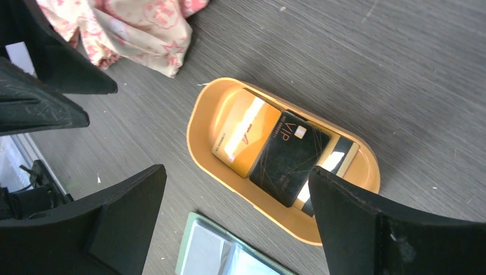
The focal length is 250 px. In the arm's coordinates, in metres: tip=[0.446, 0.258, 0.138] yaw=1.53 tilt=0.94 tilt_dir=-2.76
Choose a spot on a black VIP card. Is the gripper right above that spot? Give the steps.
Black VIP card: at (297, 141)
Going straight down, the gripper lands at: (292, 154)
Gap right in the picture ≈ 0.005 m
Gap up in the picture ≈ 0.013 m
Picture right, in the arm's axes = (cos(yaw), sin(yaw)) = (cos(1.53), sin(1.53)) = (0.041, 0.999)
Picture up, in the arm's axes = (-sin(yaw), cos(yaw)) = (-0.999, 0.041)
Move = gap right × picture right + gap up × picture up = 0.005 × (0.041, 0.999) + 0.013 × (-0.999, 0.041) = (-0.013, 0.006) m
Goal = tip + move = (0.446, 0.258) + (-0.013, 0.006) = (0.433, 0.264) m
Length of the move = √((-0.013)² + 0.006²) = 0.014 m
Lined up (within 0.02 m)? 0.014 < 0.02, so yes
